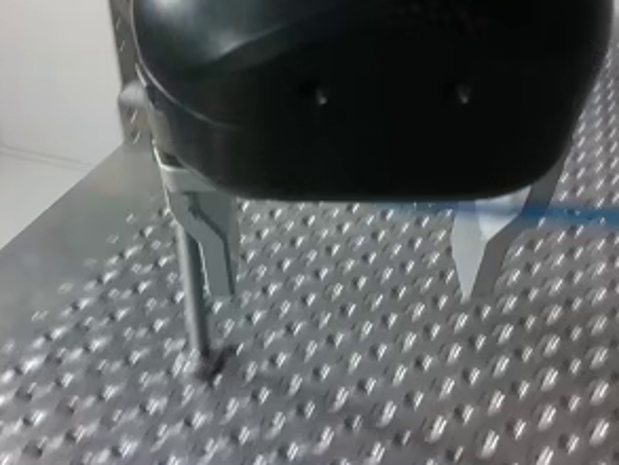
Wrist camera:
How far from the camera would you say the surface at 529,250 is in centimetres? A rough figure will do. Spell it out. thirty-four centimetres
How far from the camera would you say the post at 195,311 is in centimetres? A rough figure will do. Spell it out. twenty-six centimetres
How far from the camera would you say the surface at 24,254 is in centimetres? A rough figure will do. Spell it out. thirty-three centimetres
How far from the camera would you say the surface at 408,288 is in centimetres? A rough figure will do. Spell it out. thirty-two centimetres
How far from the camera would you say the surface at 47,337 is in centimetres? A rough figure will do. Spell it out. twenty-nine centimetres
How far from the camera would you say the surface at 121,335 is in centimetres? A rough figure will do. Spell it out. twenty-nine centimetres
